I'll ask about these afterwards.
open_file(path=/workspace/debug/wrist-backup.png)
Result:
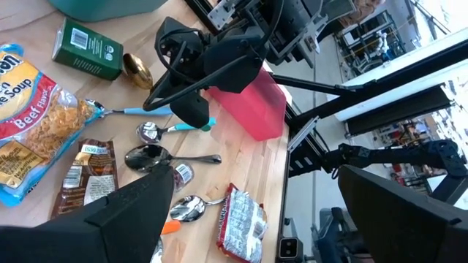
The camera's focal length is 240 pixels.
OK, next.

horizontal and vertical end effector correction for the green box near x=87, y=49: 9 inches to the left and 2 inches up
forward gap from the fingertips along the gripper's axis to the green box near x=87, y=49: 10 inches
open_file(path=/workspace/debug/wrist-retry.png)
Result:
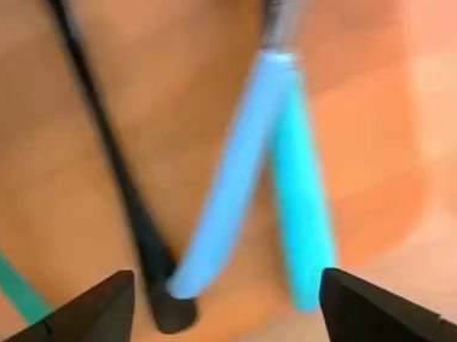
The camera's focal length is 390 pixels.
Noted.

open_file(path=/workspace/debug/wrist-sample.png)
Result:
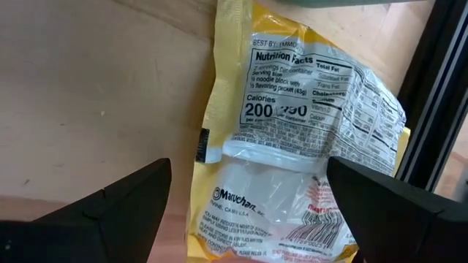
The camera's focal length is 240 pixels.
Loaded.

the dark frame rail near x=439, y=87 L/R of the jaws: Right
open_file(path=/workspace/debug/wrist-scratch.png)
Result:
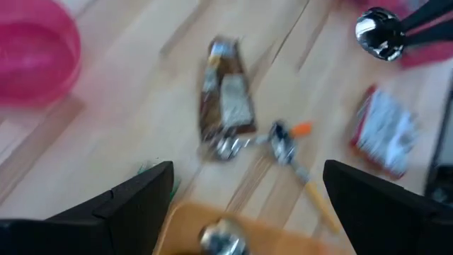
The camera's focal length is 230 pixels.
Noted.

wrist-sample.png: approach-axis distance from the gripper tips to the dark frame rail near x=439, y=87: 3 inches
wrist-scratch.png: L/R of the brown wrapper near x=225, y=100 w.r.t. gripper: Left
